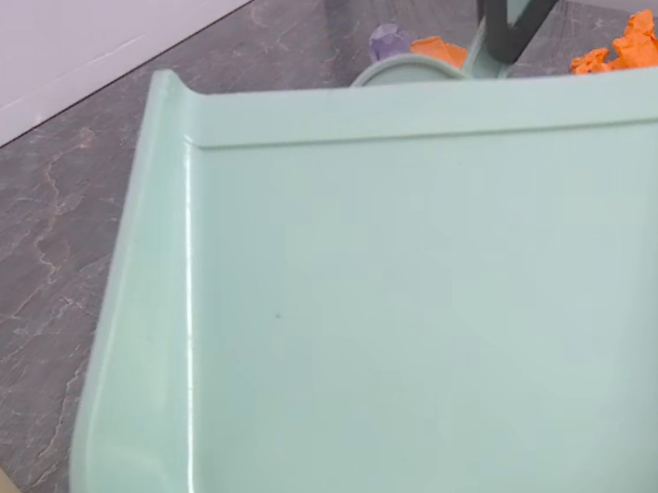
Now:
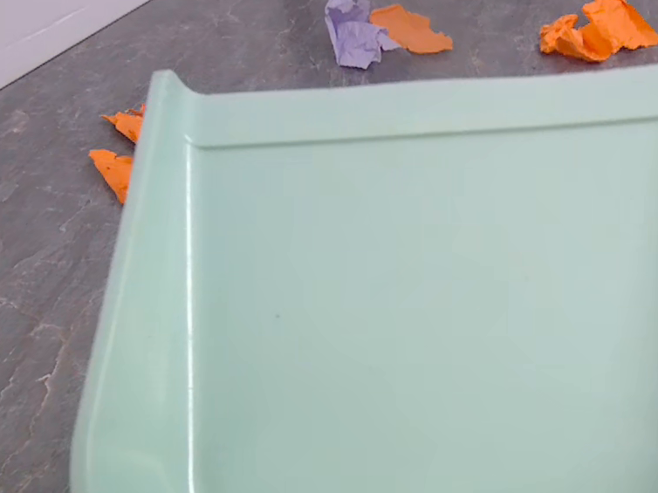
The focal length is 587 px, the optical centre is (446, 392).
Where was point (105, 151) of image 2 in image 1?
hidden
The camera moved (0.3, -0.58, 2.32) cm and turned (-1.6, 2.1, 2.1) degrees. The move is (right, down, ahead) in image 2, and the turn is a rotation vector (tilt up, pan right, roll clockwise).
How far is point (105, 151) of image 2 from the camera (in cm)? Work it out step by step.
Same point in image 1: hidden, so can't triangulate
Estimated depth ~ 44.4 cm
